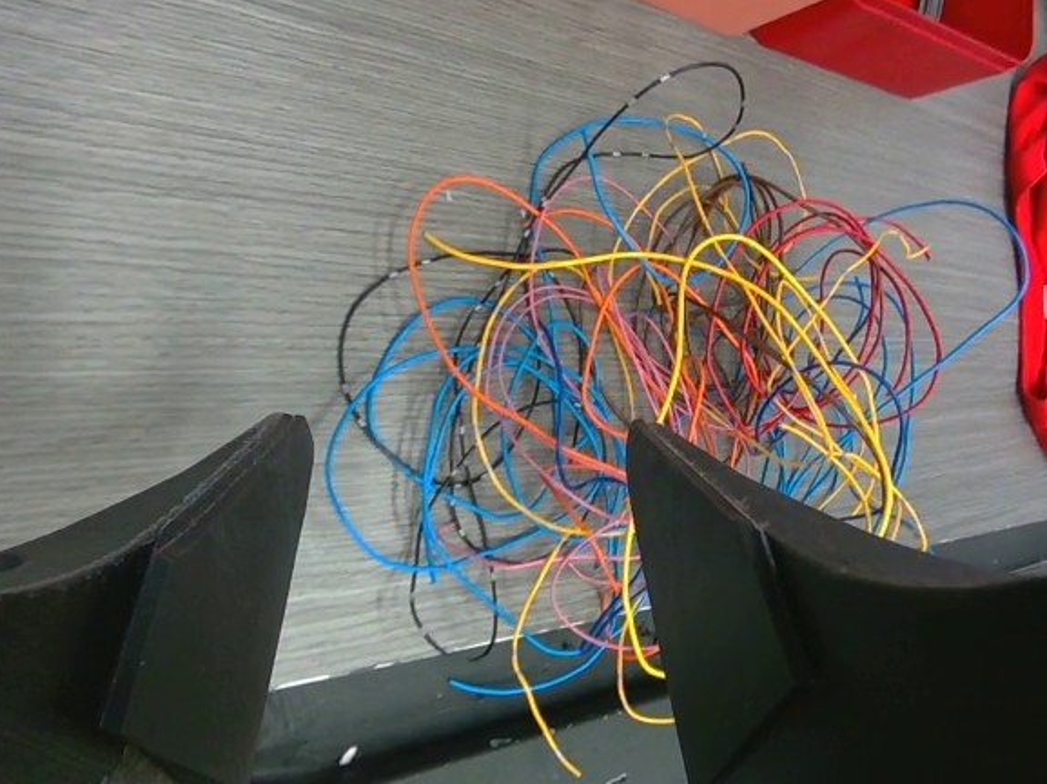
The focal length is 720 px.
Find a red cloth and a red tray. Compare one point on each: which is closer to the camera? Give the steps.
Red cloth: at (1035, 111), depth ≈ 51.4 cm
Red tray: at (866, 31), depth ≈ 35.0 cm
Depths: 35.0 < 51.4
Closer: red tray
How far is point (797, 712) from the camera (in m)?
0.07
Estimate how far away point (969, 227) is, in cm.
48.9
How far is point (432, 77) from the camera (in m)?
0.27
